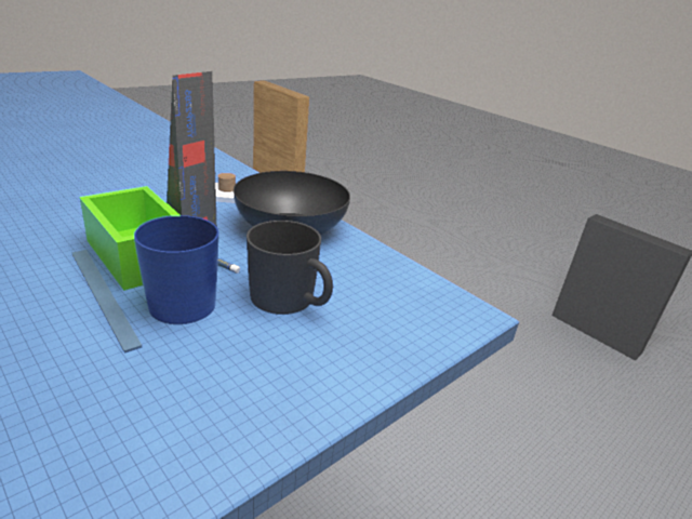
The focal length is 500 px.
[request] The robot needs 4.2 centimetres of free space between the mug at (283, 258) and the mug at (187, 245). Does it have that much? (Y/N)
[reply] N
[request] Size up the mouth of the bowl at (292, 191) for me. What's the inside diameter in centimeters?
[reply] 15.0 centimetres
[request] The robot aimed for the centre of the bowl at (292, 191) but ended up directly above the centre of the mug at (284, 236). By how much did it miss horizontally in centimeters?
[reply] 16.3 centimetres
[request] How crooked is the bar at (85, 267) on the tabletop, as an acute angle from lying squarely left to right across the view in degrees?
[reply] 53 deg
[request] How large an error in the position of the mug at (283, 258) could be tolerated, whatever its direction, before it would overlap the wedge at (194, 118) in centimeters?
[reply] 12.4 centimetres
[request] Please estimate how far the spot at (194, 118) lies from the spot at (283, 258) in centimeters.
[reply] 21.1 centimetres
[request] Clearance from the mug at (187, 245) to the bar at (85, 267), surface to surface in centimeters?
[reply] 2.2 centimetres
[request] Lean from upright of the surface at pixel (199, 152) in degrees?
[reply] 0 deg
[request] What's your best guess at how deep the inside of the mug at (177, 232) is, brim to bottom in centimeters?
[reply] 7.8 centimetres
